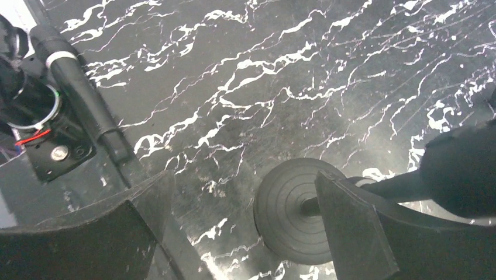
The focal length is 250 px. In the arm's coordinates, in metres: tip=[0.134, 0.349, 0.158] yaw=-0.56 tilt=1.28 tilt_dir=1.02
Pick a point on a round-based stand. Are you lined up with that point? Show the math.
Round-based stand: at (290, 224)
Where the gripper would land if it went straight down: (252, 211)
Error right in the image ≈ 0.041 m
Error up in the image ≈ -0.014 m
Image right, in the arm's axes = (cos(yaw), sin(yaw)) = (cos(-0.56), sin(-0.56)) = (0.847, -0.531)
Image up, in the arm's axes = (-sin(yaw), cos(yaw)) = (0.531, 0.847)
Move = error right × image right + error up × image up = 0.041 × (0.847, -0.531) + (-0.014) × (0.531, 0.847) = (0.027, -0.034) m
New position = tip + move = (0.134, 0.349) + (0.027, -0.034) = (0.161, 0.315) m
Length of the move = √(0.027² + (-0.034)²) = 0.043 m
Lined up (within 0.02 m)? 0.043 ≥ 0.02, so no
